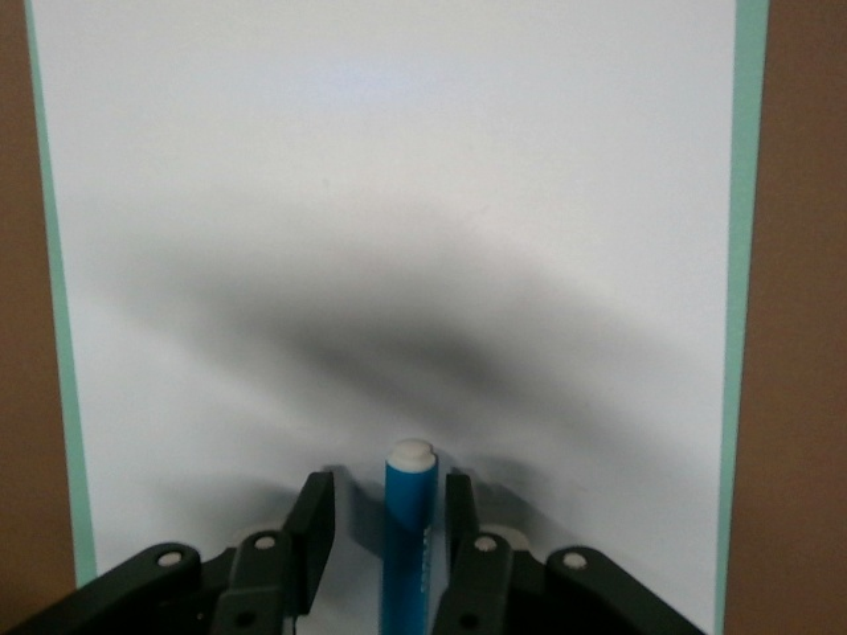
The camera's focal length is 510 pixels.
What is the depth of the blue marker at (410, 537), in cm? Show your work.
Actual size ~ 1.5 cm
Edge pixels: (384, 537), (430, 538)
Apparent size = sqrt((430 - 384)**2 + (538 - 537)**2) = 46 px
Depth = focal length * actual size / apparent size = 510 * 1.5 / 46 = 16.6 cm
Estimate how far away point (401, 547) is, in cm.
15.9
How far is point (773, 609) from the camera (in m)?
0.171
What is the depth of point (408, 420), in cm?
16.5
